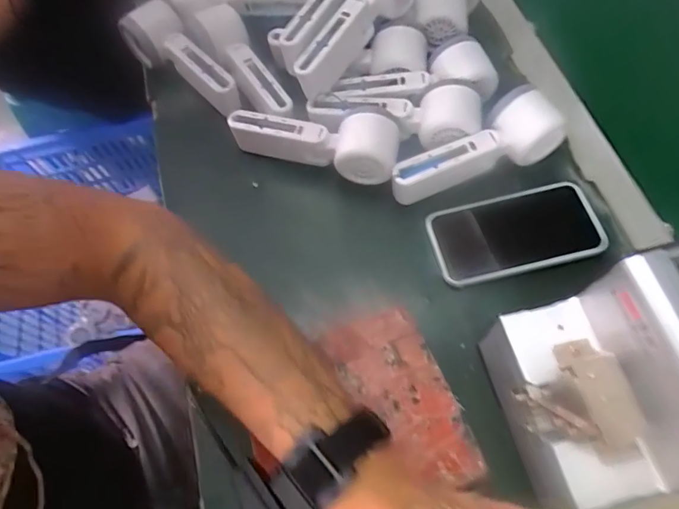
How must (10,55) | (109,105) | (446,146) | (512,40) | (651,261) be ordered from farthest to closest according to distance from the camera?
(109,105)
(10,55)
(512,40)
(446,146)
(651,261)

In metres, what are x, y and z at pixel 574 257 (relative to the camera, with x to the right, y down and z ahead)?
(0.207, 0.002, 0.411)

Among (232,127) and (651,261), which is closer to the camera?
(651,261)

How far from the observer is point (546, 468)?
12.72 inches

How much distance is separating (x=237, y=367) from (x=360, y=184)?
0.248 meters

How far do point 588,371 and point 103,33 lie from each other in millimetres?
749

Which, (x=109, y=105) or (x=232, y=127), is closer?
(x=232, y=127)

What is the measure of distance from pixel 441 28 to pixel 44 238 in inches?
16.49

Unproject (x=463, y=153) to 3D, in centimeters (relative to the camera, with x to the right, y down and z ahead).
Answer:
(11.4, -9.2, 42.7)

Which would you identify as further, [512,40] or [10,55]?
[10,55]

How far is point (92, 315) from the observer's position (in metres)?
1.007

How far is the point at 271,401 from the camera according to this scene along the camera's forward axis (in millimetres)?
260

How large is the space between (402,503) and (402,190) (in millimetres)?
271

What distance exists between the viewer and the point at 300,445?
0.813ft

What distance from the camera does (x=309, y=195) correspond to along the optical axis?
1.544 ft

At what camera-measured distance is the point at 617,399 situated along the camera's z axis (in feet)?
0.910

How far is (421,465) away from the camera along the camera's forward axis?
1.024ft

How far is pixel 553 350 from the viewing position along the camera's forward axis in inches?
12.22

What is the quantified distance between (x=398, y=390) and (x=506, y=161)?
0.242 metres

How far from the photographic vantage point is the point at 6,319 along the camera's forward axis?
82.8 cm

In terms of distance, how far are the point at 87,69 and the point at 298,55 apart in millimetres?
520

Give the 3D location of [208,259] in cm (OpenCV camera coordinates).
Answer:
(-8.5, 0.3, 30.0)

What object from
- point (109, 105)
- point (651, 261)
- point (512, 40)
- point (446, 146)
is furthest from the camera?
point (109, 105)
